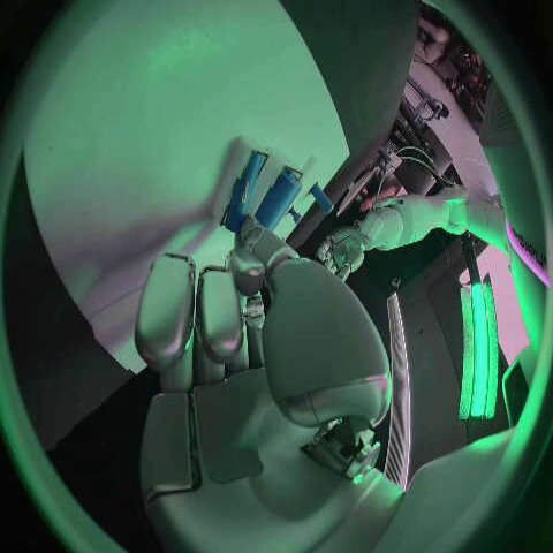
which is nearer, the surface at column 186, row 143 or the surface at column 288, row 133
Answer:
surface at column 186, row 143
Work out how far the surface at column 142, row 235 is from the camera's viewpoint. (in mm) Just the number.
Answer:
79
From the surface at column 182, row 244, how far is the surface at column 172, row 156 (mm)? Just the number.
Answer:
68
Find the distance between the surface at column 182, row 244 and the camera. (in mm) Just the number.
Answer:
119
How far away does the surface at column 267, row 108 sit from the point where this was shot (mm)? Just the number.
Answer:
81
